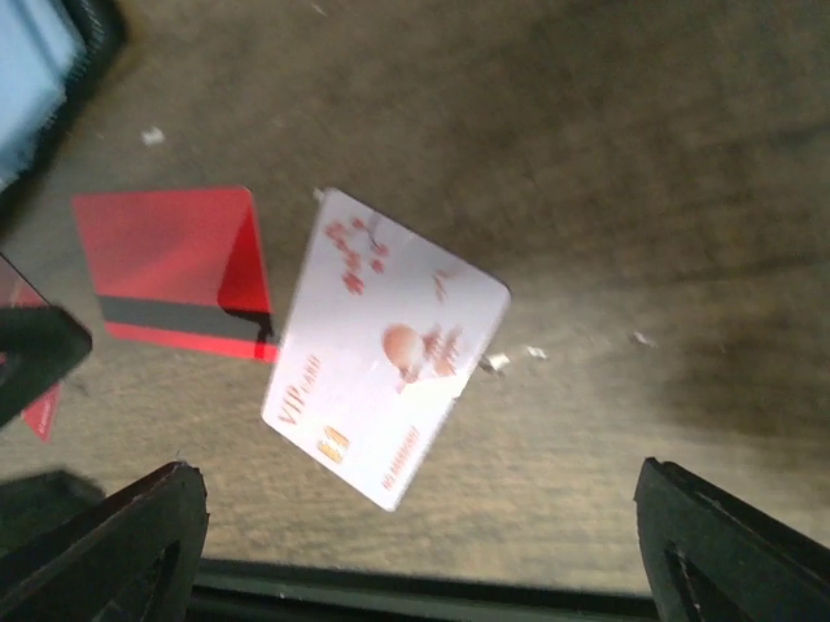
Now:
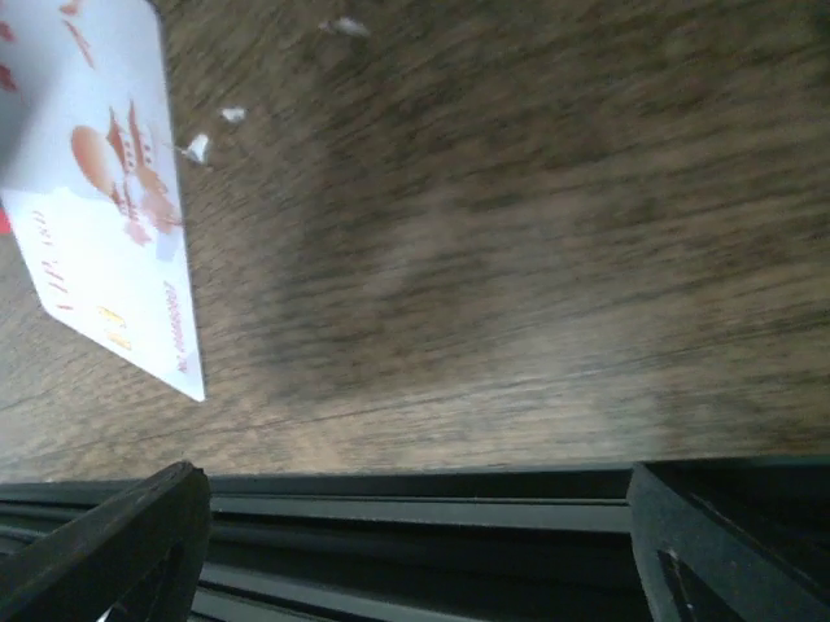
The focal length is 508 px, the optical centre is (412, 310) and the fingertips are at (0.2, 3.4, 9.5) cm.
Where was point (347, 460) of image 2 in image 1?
[512, 572]
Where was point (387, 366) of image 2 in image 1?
[583, 513]
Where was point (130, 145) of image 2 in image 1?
[441, 347]
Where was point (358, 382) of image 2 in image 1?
[551, 520]
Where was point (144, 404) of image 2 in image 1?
[316, 503]
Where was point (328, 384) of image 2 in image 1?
[523, 516]
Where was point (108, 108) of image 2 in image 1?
[435, 323]
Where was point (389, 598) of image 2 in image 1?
out of view
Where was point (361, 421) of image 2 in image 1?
[537, 546]
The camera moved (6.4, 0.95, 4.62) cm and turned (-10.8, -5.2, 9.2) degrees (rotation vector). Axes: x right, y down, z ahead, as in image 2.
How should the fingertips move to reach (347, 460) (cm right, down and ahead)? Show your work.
Same point in image 1: (512, 572)
Lens distortion: small
Corrected for the turn = (512, 572) rotated by (10.8, 5.2, -9.2) degrees = (583, 444)
Shift in x = 583 - 347 = 236 px
Pixels from centre = 583 - 412 = 171 px
Depth = (focal length * move right - pixels from centre * move ahead) / shift = (508 * 6.4 - 171 * 4.62) / 236 = (3251.2 - 790.02) / 236 = 2461.18 / 236 = 10.4 cm
Right of the camera = (x - centre x) * depth / focal length = (347 - 412) * 10.4 / 508 = -1.3 cm
Down from the camera = (y - centre y) * depth / focal length = (460 - 310) * 10.4 / 508 = 3.1 cm
Offset = (right, down, depth) - fingertips = (-1.3, 3.1, 10.4) - (0.2, 3.4, 9.5) = (-1.5, -0.3, 0.9) cm
Would closing now pinch that exact spot? maybe
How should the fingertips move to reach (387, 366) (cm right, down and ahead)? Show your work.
Same point in image 1: (583, 513)
Lens distortion: small
Corrected for the turn = (583, 513) rotated by (10.8, 5.2, -9.2) degrees = (649, 382)
Shift in x = 649 - 387 = 262 px
Pixels from centre = 649 - 412 = 237 px
Depth = (focal length * move right - pixels from centre * move ahead) / shift = (508 * 6.4 - 237 * 4.62) / 262 = (3251.2 - 1094.94) / 262 = 2156.26 / 262 = 8.2 cm
Right of the camera = (x - centre x) * depth / focal length = (387 - 412) * 8.2 / 508 = -0.4 cm
Down from the camera = (y - centre y) * depth / focal length = (366 - 310) * 8.2 / 508 = 0.9 cm
Offset = (right, down, depth) - fingertips = (-0.4, 0.9, 8.2) - (0.2, 3.4, 9.5) = (-0.6, -2.5, -1.3) cm
Would closing now pinch that exact spot? no
